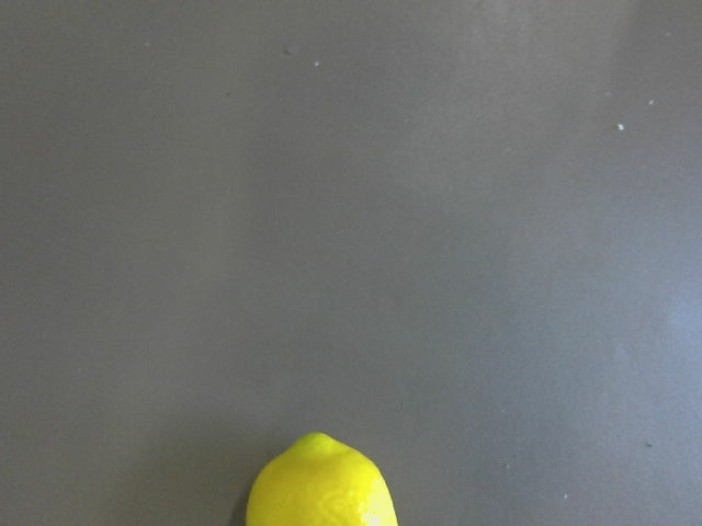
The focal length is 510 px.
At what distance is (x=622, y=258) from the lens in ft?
0.88

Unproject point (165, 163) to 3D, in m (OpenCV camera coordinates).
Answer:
(-0.095, -0.050, 0.257)

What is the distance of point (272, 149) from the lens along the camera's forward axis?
0.858 ft

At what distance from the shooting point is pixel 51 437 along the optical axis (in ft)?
0.79

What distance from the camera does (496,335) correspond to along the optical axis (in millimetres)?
260

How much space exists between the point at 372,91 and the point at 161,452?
210 millimetres

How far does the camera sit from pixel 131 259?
0.25 metres

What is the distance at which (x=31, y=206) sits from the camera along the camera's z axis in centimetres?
25.1

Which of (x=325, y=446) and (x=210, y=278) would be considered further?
(x=210, y=278)

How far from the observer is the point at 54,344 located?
0.806 ft

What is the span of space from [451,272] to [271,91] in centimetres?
13.3

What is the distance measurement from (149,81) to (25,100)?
0.06 m

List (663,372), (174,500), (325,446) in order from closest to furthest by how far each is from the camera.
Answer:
(325,446)
(174,500)
(663,372)

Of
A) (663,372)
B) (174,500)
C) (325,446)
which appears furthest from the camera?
(663,372)

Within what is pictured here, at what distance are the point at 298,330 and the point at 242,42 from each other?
0.15 meters

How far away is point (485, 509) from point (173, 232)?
0.21m

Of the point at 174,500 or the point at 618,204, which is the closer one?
the point at 174,500

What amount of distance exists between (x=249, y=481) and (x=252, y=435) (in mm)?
22

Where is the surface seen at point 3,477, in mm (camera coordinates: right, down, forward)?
(-165, 102, 239)

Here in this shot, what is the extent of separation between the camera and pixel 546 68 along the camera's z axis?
0.28 metres

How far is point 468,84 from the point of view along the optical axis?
27.2 cm

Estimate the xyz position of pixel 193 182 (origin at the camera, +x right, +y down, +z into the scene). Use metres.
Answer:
(-0.081, -0.040, 0.257)
